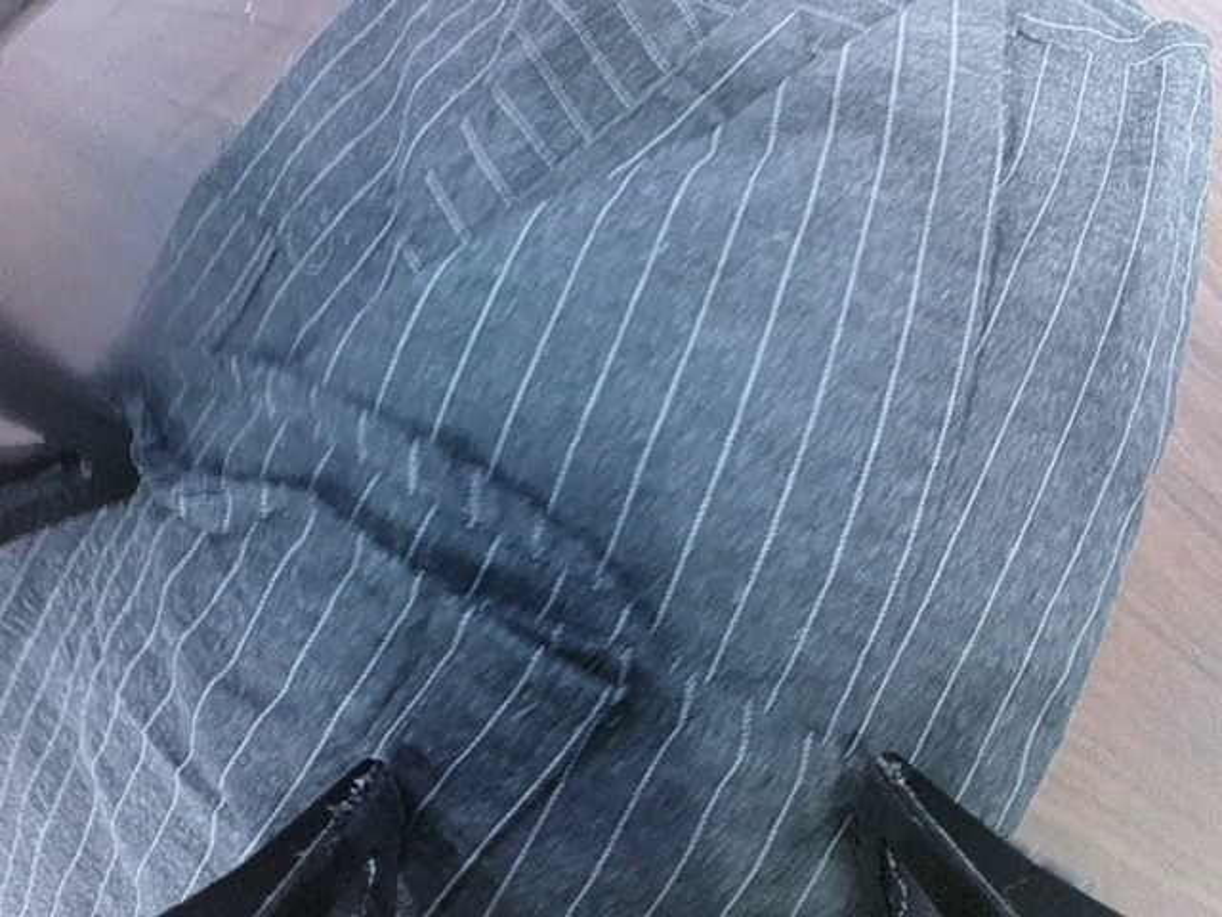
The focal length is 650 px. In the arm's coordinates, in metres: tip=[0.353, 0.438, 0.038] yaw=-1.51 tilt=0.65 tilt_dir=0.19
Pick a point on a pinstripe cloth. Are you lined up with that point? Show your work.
Pinstripe cloth: at (652, 402)
Where the gripper would land if it went straight down: (631, 801)
Offset right in the image: about 0.005 m
Offset up in the image: about 0.064 m
Image right, in the arm's axes = (cos(yaw), sin(yaw)) = (cos(-1.51), sin(-1.51)) = (0.061, -0.998)
Image up, in the arm's axes = (-sin(yaw), cos(yaw)) = (0.998, 0.061)
Move = offset right * image right + offset up * image up = 0.005 * (0.061, -0.998) + 0.064 * (0.998, 0.061) = (0.064, -0.001) m
Goal = tip + move = (0.353, 0.438) + (0.064, -0.001) = (0.417, 0.437) m
Length of the move = sqrt(0.064^2 + (-0.001)^2) = 0.064 m
Lined up (within 0.02 m)? 0.064 >= 0.02, so no
